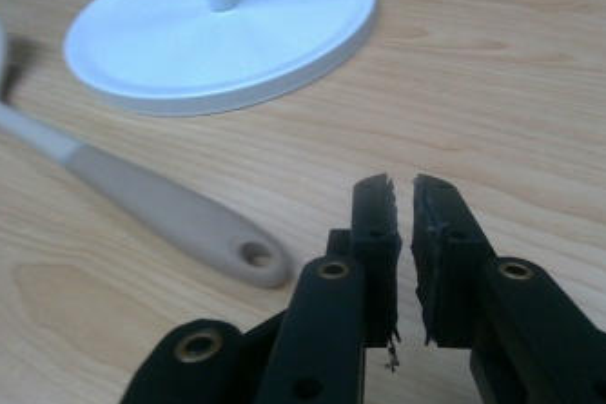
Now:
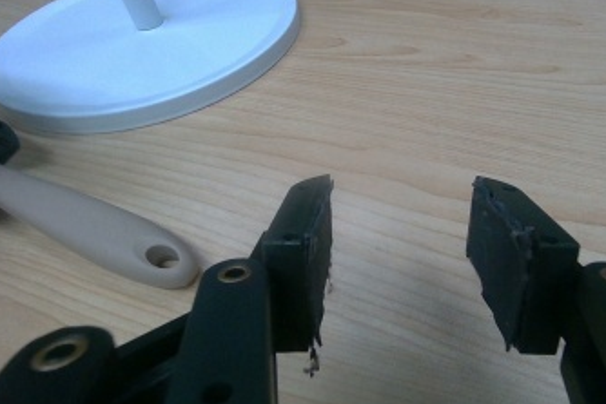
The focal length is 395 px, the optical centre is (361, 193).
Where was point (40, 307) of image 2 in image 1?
[132, 293]
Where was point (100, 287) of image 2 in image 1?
[189, 278]
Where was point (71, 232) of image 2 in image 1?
[163, 221]
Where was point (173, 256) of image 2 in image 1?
[265, 254]
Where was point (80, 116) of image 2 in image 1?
[162, 99]
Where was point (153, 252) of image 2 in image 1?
[246, 249]
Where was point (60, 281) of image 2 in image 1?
[149, 269]
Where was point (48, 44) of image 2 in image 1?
[125, 22]
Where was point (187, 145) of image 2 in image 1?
[268, 135]
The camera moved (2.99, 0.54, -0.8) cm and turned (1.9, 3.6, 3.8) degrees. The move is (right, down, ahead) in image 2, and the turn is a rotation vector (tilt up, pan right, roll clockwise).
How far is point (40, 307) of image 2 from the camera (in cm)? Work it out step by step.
Match in image 1: (132, 293)
Lens distortion: small
Corrected for the turn = (132, 293) rotated by (-1.9, -3.6, -3.8) degrees = (103, 328)
Parallax in x = 103 - 40 = 63 px
Pixels from centre = 103 - 361 = -258 px
Depth = (focal length * move right - pixels from centre * move ahead) / parallax = (395 * 2.99 - (-258) * (-0.8)) / 63 = (1181.05 - 206.4) / 63 = 974.65 / 63 = 15.5 cm
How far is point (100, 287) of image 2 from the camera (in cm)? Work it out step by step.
Match in image 1: (189, 278)
Lens distortion: small
Corrected for the turn = (189, 278) rotated by (-1.9, -3.6, -3.8) degrees = (164, 307)
Parallax in x = 164 - 100 = 64 px
Pixels from centre = 164 - 361 = -197 px
Depth = (focal length * move right - pixels from centre * move ahead) / parallax = (395 * 2.99 - (-197) * (-0.8)) / 64 = (1181.05 - 157.6) / 64 = 1023.45 / 64 = 16.0 cm
